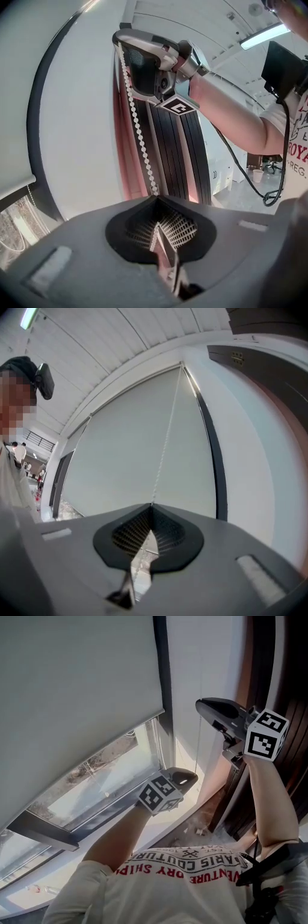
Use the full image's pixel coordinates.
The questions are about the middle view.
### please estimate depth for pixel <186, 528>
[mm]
58

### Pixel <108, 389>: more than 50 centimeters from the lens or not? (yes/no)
Yes

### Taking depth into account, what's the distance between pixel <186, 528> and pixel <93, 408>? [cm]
196.7

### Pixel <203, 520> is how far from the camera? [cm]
6.4

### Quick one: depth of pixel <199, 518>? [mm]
68

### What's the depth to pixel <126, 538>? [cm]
6.4

